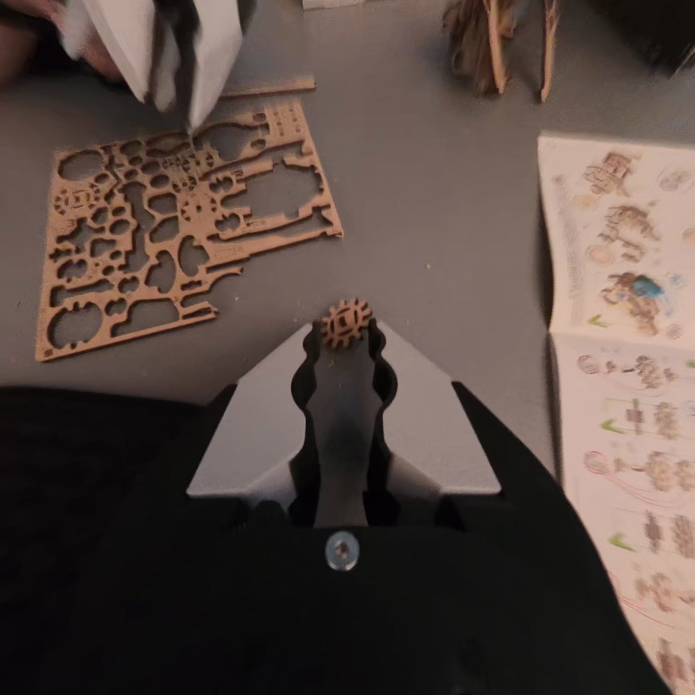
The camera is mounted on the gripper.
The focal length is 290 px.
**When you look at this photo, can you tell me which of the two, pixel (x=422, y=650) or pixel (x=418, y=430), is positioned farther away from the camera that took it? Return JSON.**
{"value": "pixel (x=418, y=430)"}

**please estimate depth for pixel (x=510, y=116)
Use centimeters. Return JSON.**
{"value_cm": 21.5}

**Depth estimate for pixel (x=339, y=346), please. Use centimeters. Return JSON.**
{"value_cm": 14.7}

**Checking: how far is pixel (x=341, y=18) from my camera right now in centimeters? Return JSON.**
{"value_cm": 26.2}

